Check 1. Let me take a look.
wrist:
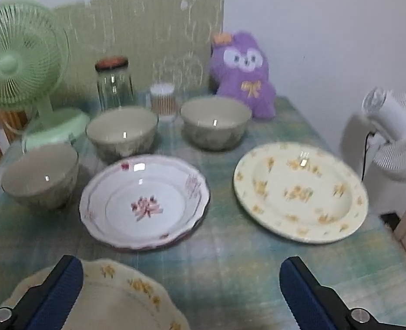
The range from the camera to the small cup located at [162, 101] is 544 mm.
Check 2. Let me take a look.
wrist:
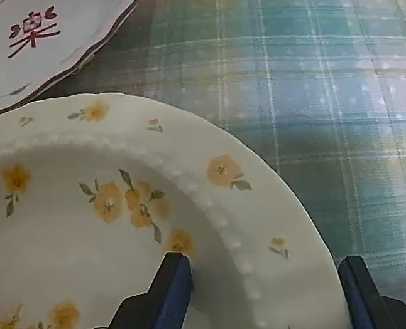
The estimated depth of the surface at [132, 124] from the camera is 141 mm.
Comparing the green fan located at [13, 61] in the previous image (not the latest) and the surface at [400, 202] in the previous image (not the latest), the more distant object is the surface at [400, 202] in the previous image (not the latest).
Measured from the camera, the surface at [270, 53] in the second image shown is 207 mm away.
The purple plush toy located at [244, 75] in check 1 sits 547 mm from the camera.
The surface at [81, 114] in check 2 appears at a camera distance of 149 mm.
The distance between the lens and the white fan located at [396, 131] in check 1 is 593 mm.
